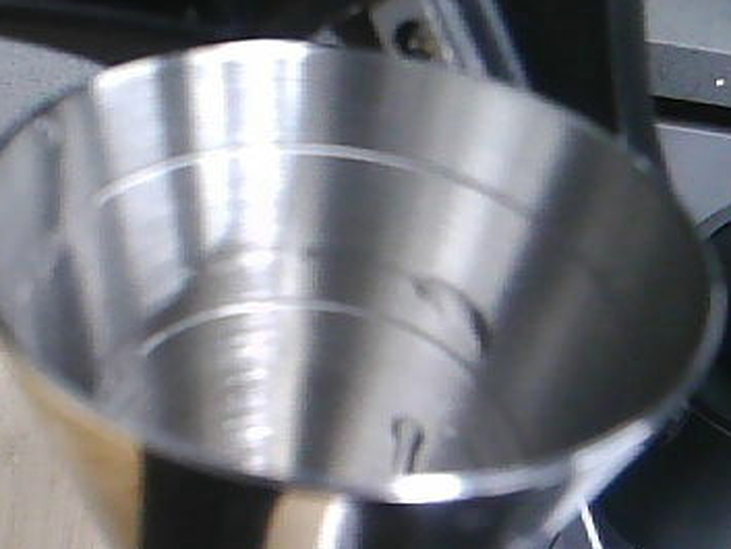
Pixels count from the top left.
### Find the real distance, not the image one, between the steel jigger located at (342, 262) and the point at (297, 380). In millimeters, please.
Just about 17 millimeters.

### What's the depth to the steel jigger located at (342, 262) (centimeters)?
That's 10.4 centimeters.

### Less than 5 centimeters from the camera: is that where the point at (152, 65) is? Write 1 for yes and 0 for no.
0

